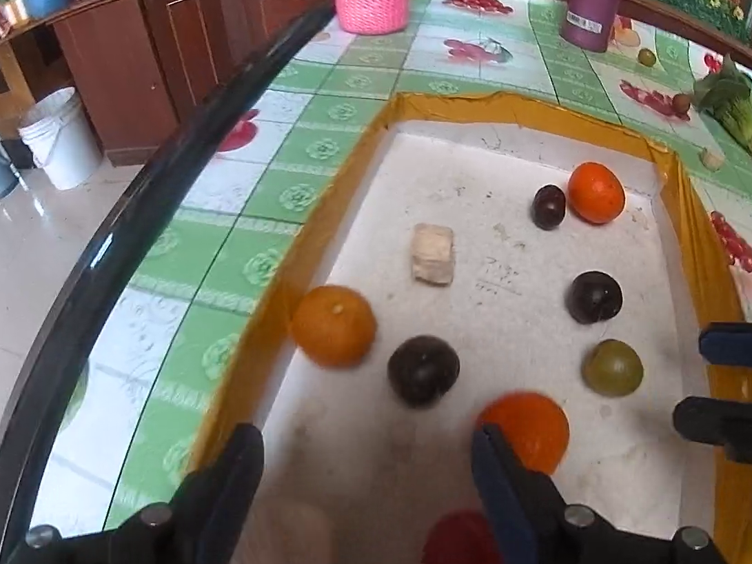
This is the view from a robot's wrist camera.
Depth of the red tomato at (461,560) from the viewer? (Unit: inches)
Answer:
Maybe 4.3 inches.
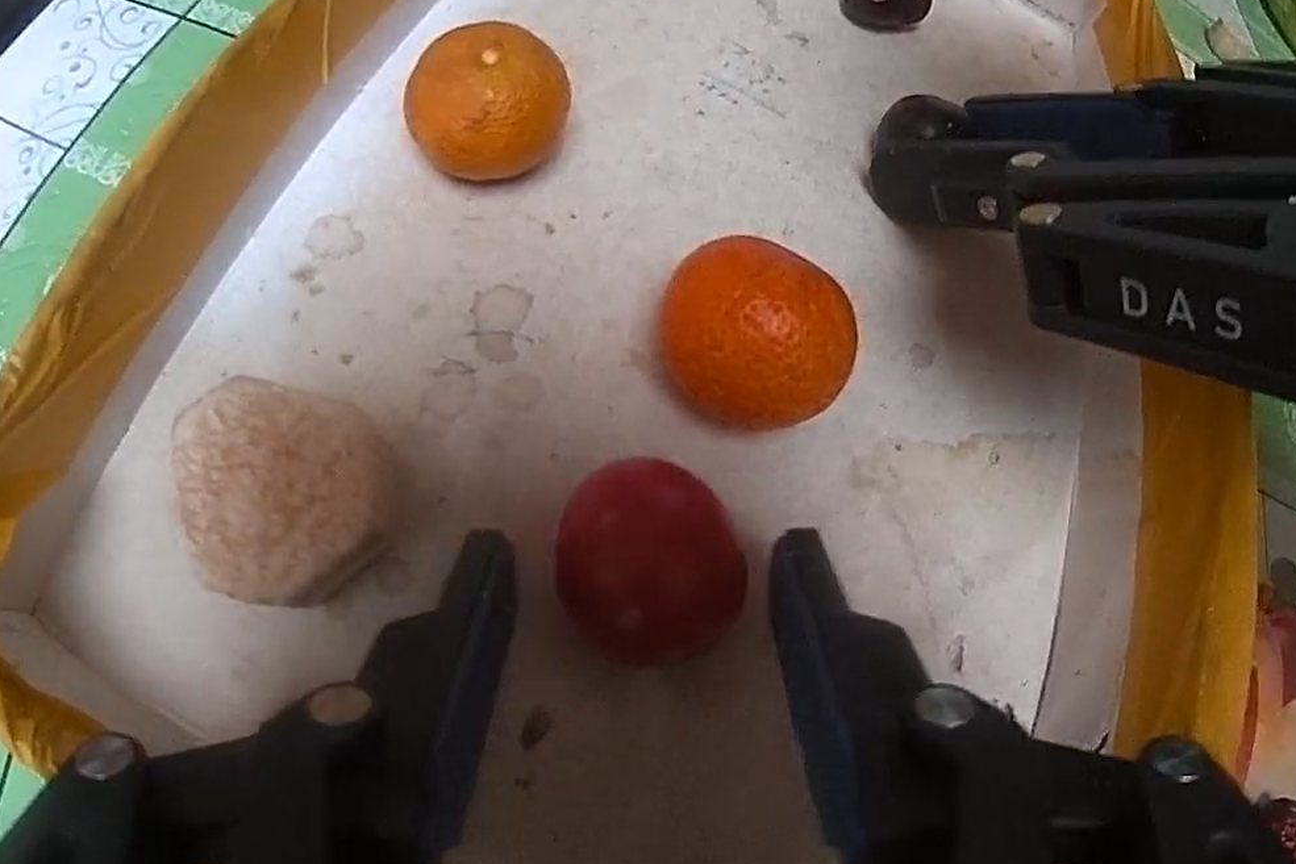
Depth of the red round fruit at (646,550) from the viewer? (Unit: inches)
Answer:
Maybe 4.2 inches.
